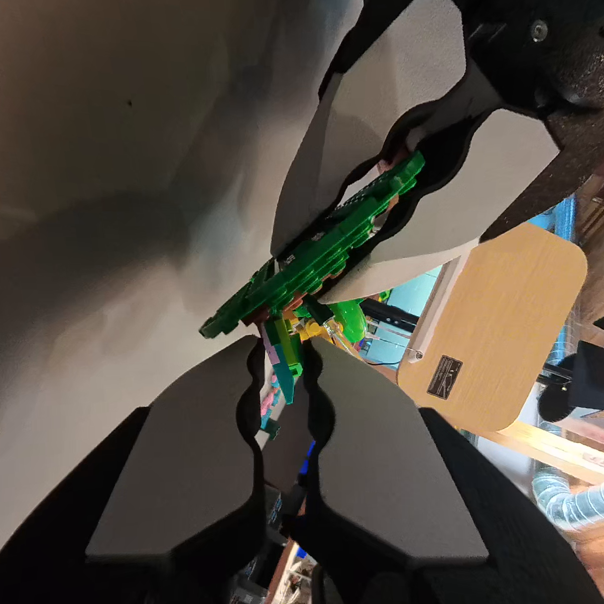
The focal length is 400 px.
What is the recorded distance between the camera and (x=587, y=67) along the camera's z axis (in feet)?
0.47

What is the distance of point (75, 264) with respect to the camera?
97mm

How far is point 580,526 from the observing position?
8.892 ft

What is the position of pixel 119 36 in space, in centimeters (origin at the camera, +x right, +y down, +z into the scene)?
(-3.8, -5.3, 9.2)

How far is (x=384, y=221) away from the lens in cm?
15.4

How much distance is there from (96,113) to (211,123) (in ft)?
0.17

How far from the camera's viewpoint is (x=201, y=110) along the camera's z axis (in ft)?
0.42

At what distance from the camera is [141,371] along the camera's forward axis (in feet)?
0.47

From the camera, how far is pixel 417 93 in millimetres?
135

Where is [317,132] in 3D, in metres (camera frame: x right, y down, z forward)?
(0.004, -0.048, 0.131)

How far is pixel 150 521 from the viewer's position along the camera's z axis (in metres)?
0.06

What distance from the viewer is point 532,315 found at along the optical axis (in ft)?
2.27

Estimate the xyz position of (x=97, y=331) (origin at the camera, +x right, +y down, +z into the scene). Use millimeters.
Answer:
(-59, 10, 113)
